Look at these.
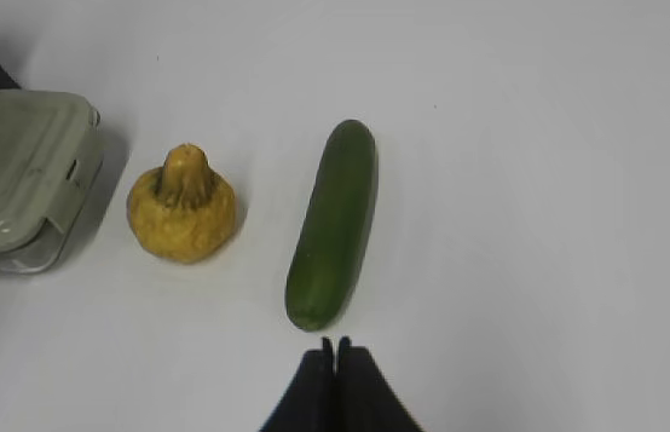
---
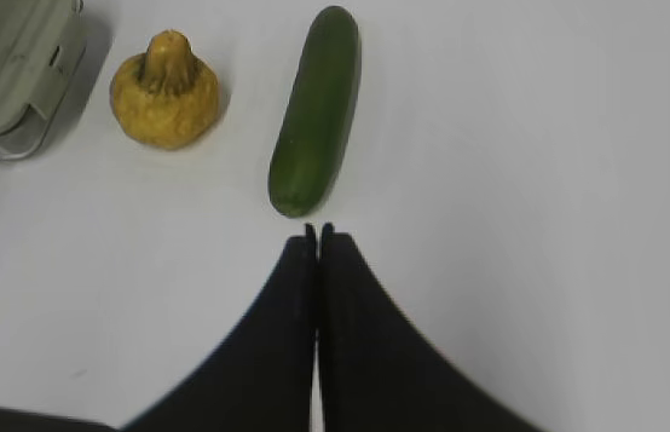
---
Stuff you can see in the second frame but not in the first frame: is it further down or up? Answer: down
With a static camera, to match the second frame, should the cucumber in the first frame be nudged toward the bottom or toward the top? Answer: toward the top
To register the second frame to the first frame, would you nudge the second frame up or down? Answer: down
